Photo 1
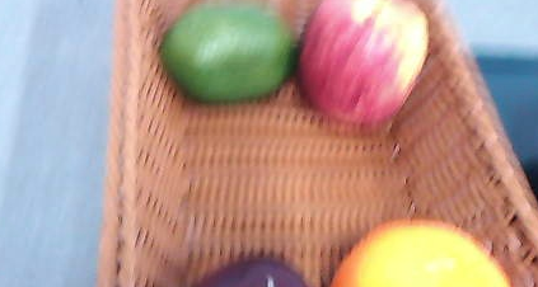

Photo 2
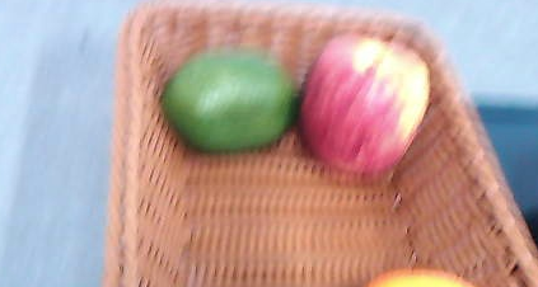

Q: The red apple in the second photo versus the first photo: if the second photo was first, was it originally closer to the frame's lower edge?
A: yes
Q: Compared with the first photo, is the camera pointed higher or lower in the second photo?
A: higher
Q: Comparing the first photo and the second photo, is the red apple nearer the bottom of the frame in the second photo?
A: yes
